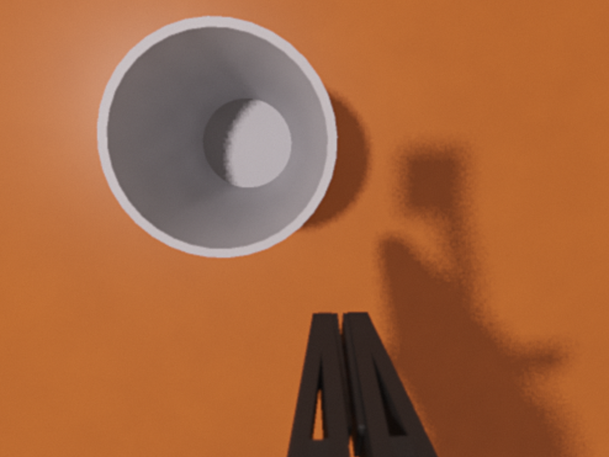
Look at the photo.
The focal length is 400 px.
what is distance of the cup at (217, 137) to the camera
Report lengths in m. 0.221 m
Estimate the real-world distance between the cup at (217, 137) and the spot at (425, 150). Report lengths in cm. 11.9 cm
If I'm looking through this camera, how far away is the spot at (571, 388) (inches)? 10.5 in
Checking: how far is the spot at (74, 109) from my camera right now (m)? 0.219 m
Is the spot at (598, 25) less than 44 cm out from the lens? yes
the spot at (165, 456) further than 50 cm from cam no
